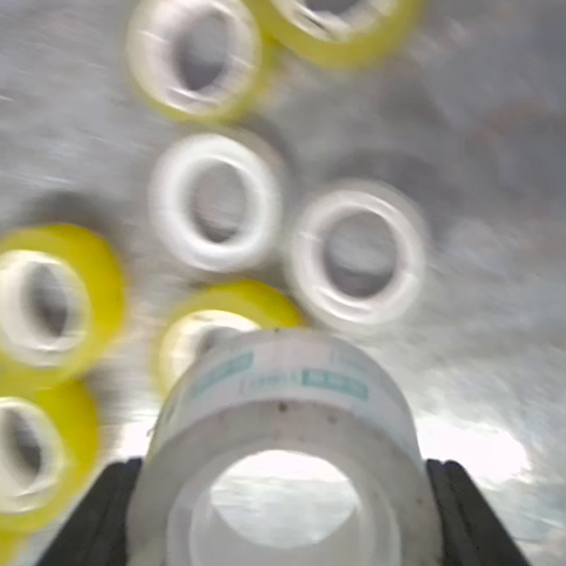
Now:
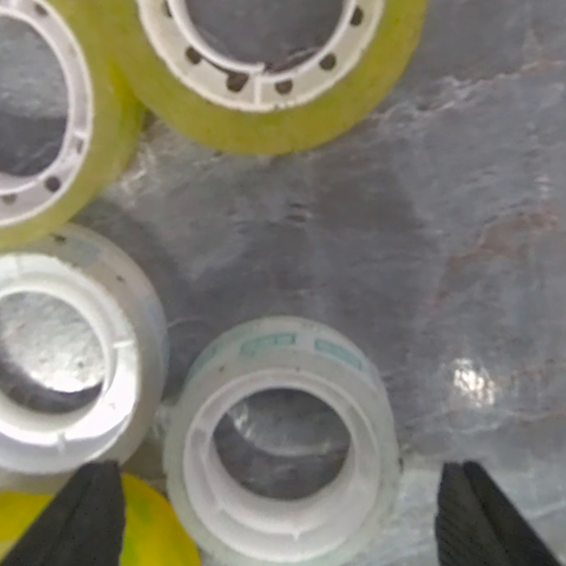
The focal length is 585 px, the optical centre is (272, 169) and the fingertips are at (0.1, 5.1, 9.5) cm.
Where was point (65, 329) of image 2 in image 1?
[231, 190]
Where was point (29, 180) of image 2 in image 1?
[217, 92]
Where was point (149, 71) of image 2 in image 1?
[281, 23]
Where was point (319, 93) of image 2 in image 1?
[366, 25]
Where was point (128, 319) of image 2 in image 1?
[268, 177]
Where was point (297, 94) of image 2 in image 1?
[354, 28]
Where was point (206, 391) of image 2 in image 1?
[312, 218]
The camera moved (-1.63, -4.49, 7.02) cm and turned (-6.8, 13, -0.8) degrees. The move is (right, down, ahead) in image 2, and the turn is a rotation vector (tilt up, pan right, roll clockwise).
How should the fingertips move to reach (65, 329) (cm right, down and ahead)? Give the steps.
Same point in image 1: (231, 190)
Lens distortion: small
Without the rotation = (231, 190) rotated by (6.8, -13, 0.8) degrees = (93, 118)
Parallax in y = 118 - 329 = -211 px
Pixels from centre = 118 - 169 = -51 px
Depth = (focal length * move down - pixels from centre * move ahead) / parallax = (585 * (-4.49) - (-51) * 7.02) / (-211) = (-2626.65 - (-358.02)) / (-211) = -2268.63 / (-211) = 10.8 cm
Right of the camera: about -3.8 cm
Down from the camera: about 2.8 cm
From the fingertips = (right, down, depth) - fingertips = (-3.8, 2.8, 10.8) - (0.1, 5.1, 9.5) = (-3.9, -2.3, 1.3) cm
Would closing now pinch that exact spot? no
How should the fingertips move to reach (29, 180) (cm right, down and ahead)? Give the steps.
Same point in image 1: (217, 92)
Lens distortion: small
Without the rotation = (217, 92) rotated by (6.8, -13, 0.8) degrees = (76, 12)
Parallax in y = 12 - 180 = -168 px
Pixels from centre = 12 - 169 = -157 px
Depth = (focal length * move down - pixels from centre * move ahead) / parallax = (585 * (-4.49) - (-157) * 7.02) / (-168) = (-2626.65 - (-1102.14)) / (-168) = -1524.51 / (-168) = 9.1 cm
Right of the camera = (x - centre x) * depth / focal length = (29 - 272) * 9.1 / 585 = -3.8 cm
Down from the camera = (y - centre y) * depth / focal length = (180 - 169) * 9.1 / 585 = 0.2 cm
From the fingertips = (right, down, depth) - fingertips = (-3.8, 0.2, 9.1) - (0.1, 5.1, 9.5) = (-3.9, -4.9, -0.4) cm
Would closing now pinch that exact spot? no
